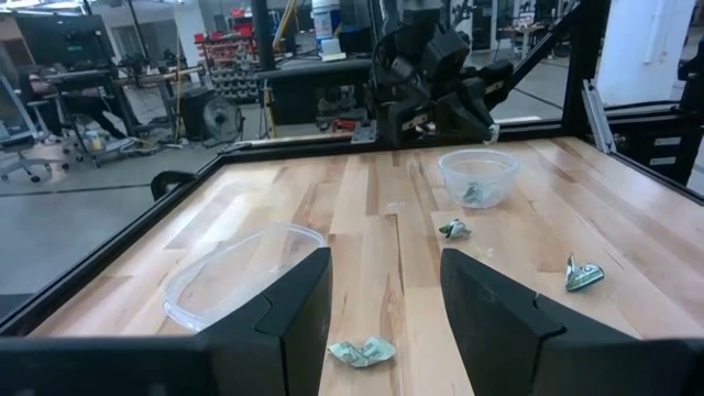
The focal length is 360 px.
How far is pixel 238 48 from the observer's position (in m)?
3.461

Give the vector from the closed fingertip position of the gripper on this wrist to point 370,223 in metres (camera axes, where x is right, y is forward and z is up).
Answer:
(0.007, 0.308, -0.006)

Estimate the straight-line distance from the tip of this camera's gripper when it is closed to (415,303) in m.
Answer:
0.217

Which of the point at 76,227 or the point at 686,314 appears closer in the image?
the point at 686,314

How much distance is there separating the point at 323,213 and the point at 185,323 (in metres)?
0.198

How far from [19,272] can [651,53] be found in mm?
3895

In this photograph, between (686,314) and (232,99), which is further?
(232,99)

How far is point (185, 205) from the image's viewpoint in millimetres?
520

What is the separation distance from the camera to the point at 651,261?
31.7cm

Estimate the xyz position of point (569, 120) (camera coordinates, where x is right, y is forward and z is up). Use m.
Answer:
(0.402, 0.663, 0.153)

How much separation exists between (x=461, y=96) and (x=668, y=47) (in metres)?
2.708

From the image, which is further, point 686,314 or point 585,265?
point 585,265

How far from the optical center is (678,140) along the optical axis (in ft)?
2.312

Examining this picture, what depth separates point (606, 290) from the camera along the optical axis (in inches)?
11.68

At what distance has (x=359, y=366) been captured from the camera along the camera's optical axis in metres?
0.267

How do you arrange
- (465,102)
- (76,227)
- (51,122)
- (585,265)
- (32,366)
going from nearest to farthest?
(32,366), (585,265), (465,102), (76,227), (51,122)

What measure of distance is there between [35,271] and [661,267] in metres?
2.374

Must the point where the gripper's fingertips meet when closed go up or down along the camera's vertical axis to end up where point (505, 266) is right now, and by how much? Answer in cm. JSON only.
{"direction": "down", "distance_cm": 4.2}

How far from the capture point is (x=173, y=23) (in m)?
3.460

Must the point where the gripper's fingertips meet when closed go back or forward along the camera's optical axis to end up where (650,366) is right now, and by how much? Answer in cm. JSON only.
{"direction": "back", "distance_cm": 7.0}

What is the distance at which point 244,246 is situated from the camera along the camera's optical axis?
0.408 metres

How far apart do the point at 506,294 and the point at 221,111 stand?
137.82 inches

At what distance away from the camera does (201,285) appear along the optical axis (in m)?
0.363

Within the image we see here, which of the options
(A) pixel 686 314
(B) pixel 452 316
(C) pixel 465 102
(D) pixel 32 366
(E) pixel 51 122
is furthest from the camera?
(E) pixel 51 122

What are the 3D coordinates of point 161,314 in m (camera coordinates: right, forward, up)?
(-0.184, 0.336, -0.107)

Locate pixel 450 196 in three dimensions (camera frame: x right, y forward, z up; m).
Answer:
(0.123, 0.461, 0.007)

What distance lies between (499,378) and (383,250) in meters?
0.304
